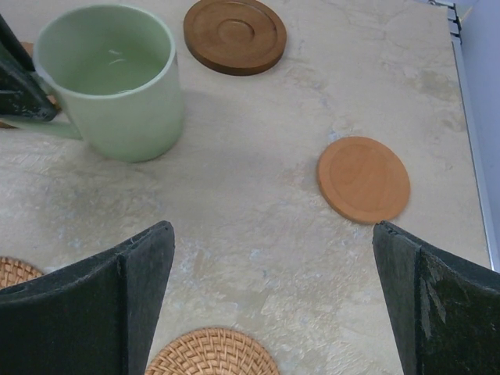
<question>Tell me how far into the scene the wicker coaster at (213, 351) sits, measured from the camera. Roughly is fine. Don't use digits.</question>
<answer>Twenty-three centimetres.</answer>
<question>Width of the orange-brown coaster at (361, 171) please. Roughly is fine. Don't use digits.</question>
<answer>Nine centimetres.</answer>
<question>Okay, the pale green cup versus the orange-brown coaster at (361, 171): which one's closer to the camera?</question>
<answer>The pale green cup.</answer>
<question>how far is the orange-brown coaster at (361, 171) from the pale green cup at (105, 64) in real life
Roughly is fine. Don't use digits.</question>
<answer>Twenty-three centimetres.</answer>
